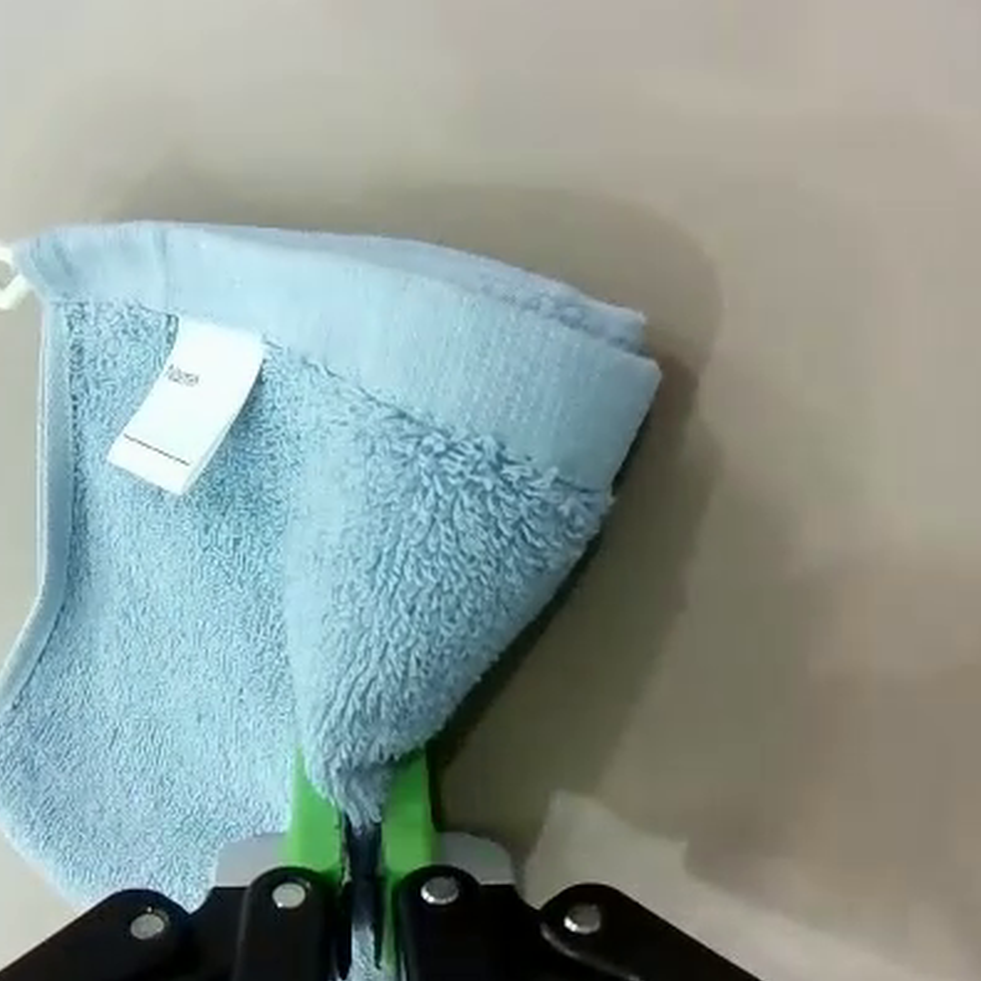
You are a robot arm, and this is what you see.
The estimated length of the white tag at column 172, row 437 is 3 centimeters.
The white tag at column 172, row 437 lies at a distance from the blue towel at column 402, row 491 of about 6 centimeters.
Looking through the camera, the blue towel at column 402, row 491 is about 14 centimeters away.
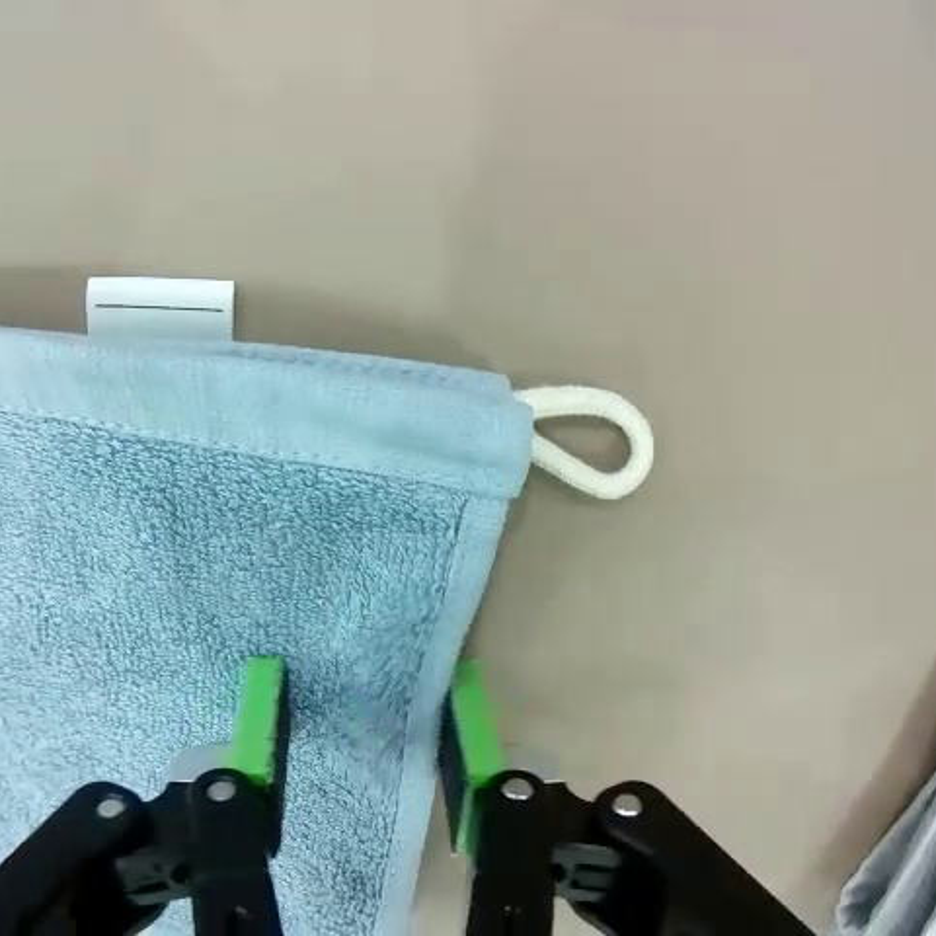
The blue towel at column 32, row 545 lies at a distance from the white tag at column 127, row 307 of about 6 centimeters.
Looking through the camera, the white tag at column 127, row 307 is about 13 centimeters away.
